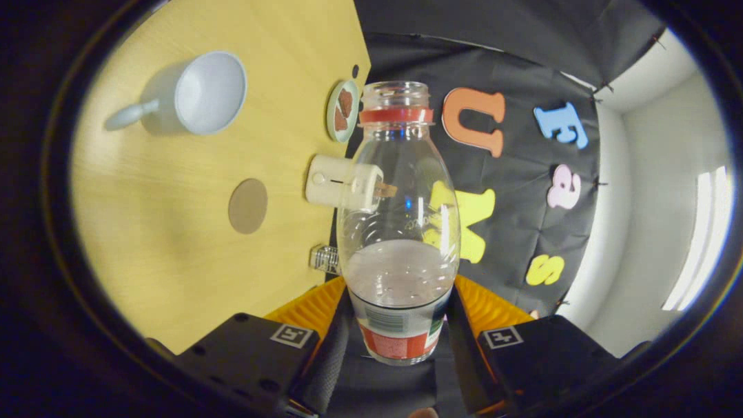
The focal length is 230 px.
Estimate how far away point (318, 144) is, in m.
0.533
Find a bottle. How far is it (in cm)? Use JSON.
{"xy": [398, 231], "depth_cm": 8.9}
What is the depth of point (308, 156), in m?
0.489
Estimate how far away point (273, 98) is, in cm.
32.3
